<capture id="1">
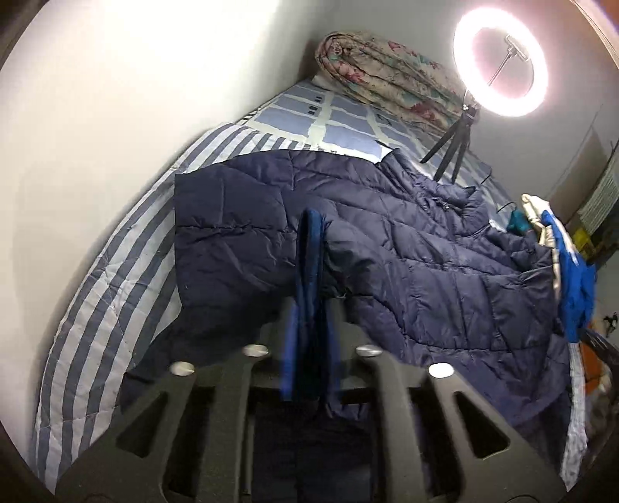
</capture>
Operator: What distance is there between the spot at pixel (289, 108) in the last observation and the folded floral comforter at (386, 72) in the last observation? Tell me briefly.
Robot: About 20.8 in apart.
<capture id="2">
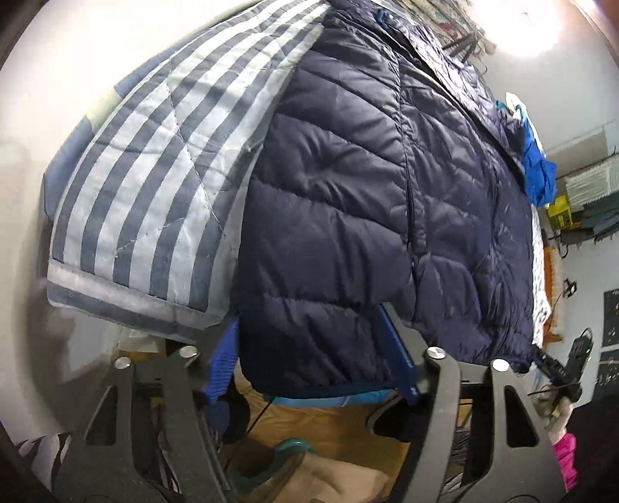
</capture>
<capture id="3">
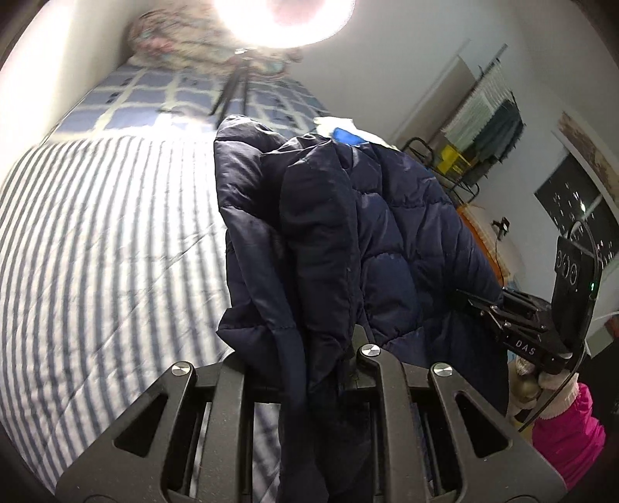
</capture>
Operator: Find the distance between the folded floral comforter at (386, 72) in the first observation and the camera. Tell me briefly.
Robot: Approximately 28.1 in.
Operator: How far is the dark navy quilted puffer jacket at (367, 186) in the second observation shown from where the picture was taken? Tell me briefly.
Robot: About 6.1 in.
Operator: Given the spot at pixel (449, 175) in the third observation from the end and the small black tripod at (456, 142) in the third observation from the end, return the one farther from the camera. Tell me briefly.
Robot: The spot at pixel (449, 175) in the third observation from the end lies farther out.
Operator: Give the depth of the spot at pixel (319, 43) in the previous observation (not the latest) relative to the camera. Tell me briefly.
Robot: I'd say 7.4 in.
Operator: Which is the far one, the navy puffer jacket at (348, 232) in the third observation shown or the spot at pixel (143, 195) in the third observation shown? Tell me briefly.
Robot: It's the spot at pixel (143, 195) in the third observation shown.
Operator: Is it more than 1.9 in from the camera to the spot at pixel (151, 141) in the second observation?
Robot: Yes
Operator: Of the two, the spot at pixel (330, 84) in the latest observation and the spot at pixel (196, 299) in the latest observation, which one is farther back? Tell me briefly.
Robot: The spot at pixel (330, 84) in the latest observation.
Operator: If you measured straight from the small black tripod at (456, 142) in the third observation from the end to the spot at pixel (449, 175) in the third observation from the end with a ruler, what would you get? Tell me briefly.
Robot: That's roughly 5.5 in.
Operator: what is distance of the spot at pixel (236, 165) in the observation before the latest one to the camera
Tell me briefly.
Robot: 5.5 in, roughly.
